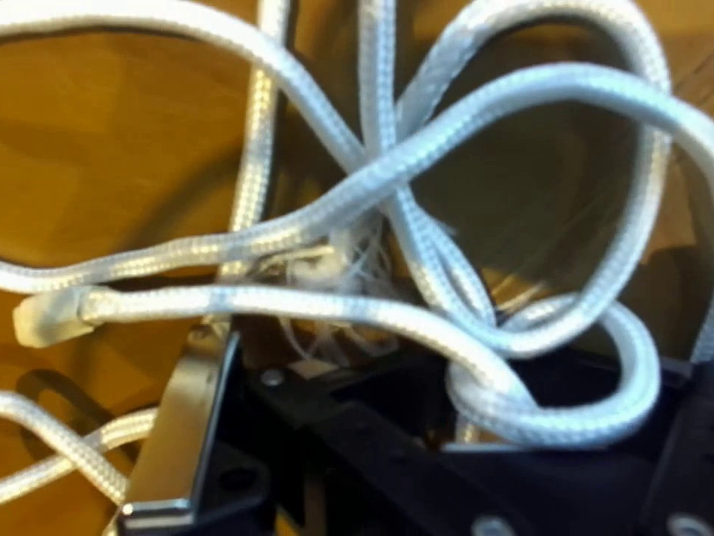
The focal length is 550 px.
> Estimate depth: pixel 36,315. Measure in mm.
About 133mm.
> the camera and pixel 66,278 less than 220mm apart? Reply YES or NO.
YES.
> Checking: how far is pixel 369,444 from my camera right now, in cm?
About 8.9cm.
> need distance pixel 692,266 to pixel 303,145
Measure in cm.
About 9.5cm.
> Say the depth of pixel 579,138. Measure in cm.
About 12.1cm.
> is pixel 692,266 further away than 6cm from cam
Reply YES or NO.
YES.
